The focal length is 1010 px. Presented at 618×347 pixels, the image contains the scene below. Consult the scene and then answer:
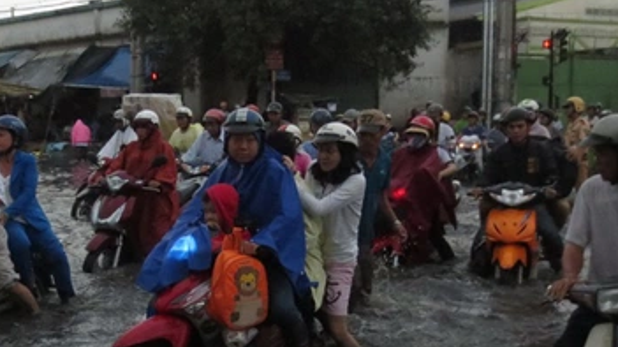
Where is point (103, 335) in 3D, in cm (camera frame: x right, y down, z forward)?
(-153, 120, 739)

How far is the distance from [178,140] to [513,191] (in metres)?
6.99

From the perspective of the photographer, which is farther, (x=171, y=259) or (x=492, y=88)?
(x=492, y=88)

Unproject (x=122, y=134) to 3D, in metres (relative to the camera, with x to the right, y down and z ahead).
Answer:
(-2.63, -0.55, 14.18)

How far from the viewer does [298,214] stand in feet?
18.7

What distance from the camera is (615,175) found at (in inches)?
180

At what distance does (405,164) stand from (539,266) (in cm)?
170

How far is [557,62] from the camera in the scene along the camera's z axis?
33.5 metres

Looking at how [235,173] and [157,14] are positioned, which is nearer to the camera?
[235,173]

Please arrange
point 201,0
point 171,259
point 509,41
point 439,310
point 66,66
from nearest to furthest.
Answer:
point 171,259
point 439,310
point 509,41
point 201,0
point 66,66

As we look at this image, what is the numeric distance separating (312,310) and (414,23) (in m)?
24.9

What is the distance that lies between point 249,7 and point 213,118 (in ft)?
50.6

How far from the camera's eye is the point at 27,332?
740cm

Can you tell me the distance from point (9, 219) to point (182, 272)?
2.94 meters

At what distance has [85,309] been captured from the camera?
8282 millimetres

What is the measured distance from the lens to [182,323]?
5335 millimetres

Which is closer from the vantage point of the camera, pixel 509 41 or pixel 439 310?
pixel 439 310

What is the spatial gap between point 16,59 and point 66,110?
388 cm

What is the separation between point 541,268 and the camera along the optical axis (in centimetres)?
1037

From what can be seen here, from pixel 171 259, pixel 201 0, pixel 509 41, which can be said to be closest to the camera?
pixel 171 259

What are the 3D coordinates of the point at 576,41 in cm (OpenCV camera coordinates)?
(1028, -506, 4046)

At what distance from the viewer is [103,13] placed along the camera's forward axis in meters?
36.5

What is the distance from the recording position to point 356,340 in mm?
7228
